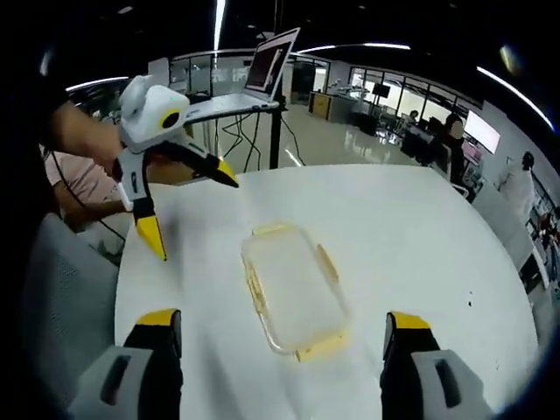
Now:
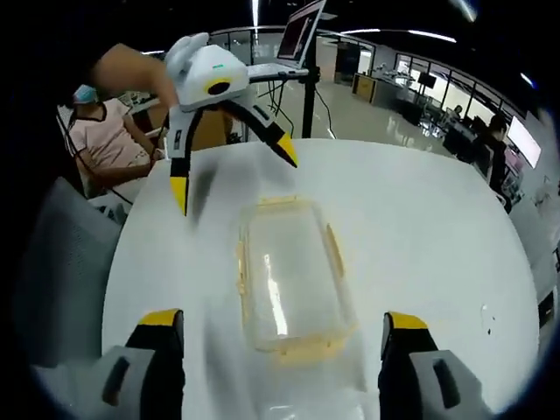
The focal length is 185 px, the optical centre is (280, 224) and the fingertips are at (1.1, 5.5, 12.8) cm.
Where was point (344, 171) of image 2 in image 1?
[319, 195]
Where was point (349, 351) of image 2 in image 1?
[352, 342]
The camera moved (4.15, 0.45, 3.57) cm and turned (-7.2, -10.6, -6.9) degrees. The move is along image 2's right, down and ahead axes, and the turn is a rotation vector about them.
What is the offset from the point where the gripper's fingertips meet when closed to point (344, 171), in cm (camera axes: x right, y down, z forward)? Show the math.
Match in image 1: (319, 195)
Lens distortion: too large to triangulate
Estimated depth: about 31.5 cm
Right of the camera: about 11.6 cm
Down from the camera: about -9.8 cm
Offset = (right, down, depth) - fingertips = (11.6, -9.8, 31.5) - (1.1, 5.5, 12.8) = (10.5, -15.3, 18.7) cm
Would closing now pinch that exact spot? no
